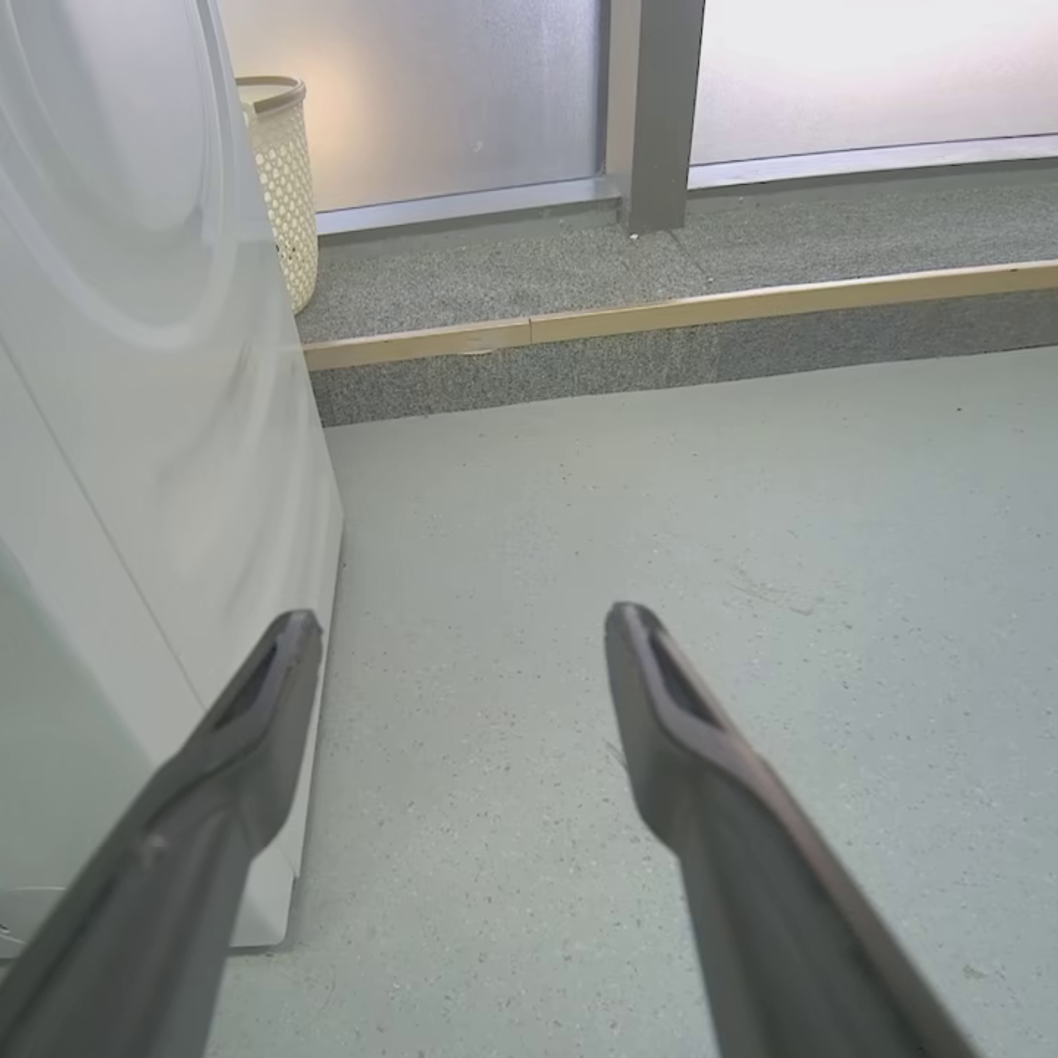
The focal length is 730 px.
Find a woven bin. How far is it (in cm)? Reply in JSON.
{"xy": [272, 93], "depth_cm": 78.5}
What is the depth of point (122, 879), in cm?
6.5
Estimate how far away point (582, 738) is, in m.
0.594
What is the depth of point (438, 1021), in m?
0.445
